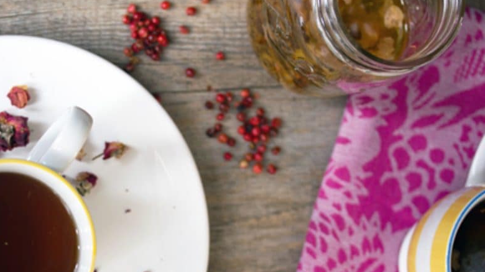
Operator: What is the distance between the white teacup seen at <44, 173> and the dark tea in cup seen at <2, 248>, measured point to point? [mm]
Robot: 54
